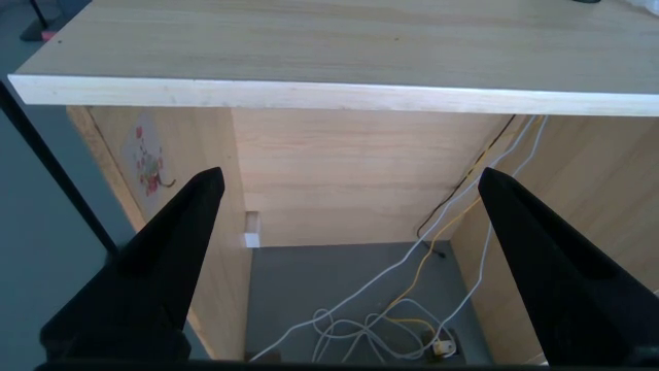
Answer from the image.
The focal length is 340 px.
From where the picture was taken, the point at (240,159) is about 86 centimetres away.
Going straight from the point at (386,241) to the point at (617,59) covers 104 centimetres.
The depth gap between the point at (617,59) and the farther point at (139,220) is 8 centimetres.
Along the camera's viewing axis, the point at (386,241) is 124 centimetres out.
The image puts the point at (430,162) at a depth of 96 centimetres.
